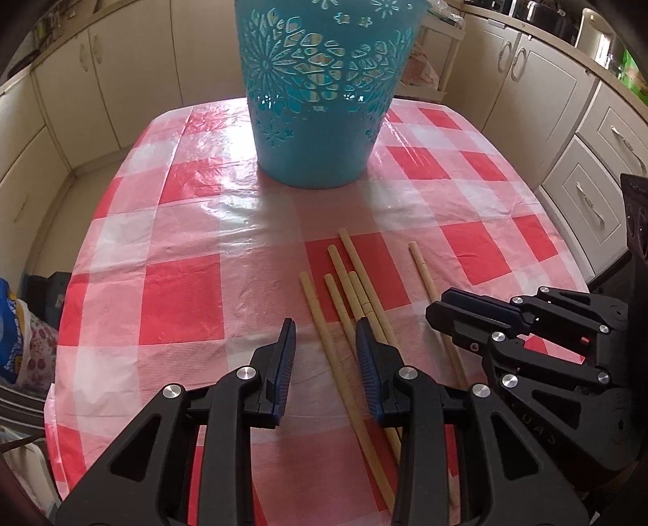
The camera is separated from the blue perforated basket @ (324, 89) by 12cm.
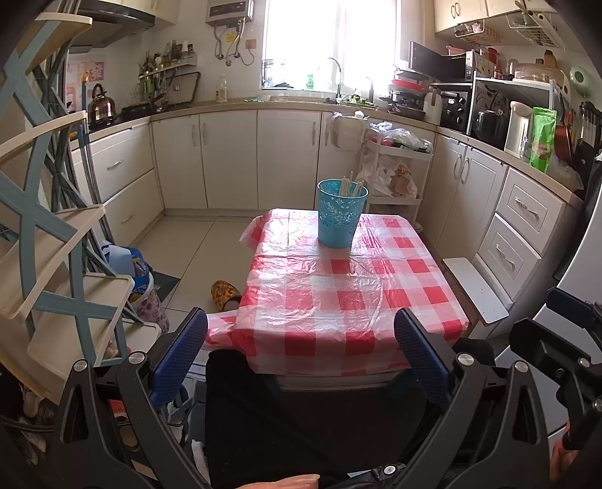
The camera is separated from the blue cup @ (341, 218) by 57cm.
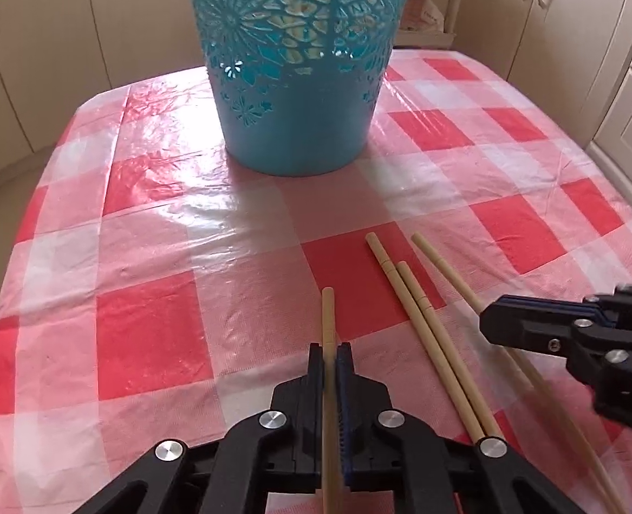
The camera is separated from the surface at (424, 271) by 16cm.
